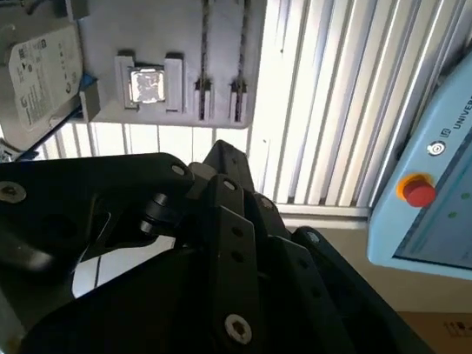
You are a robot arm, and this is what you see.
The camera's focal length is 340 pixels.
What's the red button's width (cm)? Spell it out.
Three centimetres
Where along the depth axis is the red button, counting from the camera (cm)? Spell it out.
Thirty-six centimetres
